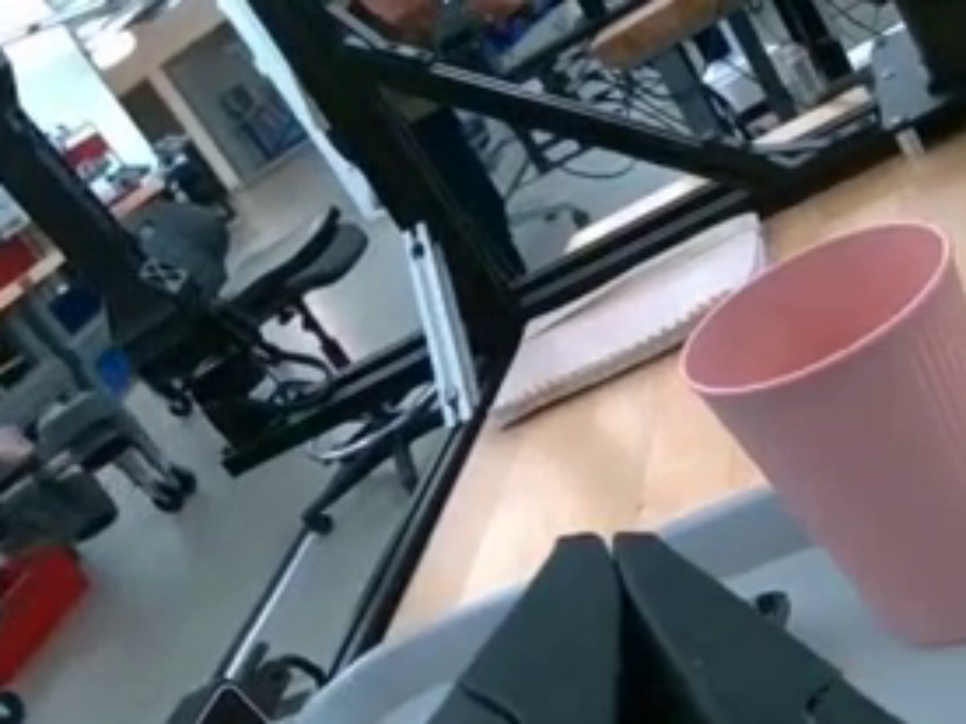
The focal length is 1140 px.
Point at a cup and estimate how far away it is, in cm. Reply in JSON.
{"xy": [897, 424], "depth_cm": 29.3}
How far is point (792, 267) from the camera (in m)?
0.35
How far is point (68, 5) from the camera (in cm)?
521.3
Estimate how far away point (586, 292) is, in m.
0.80
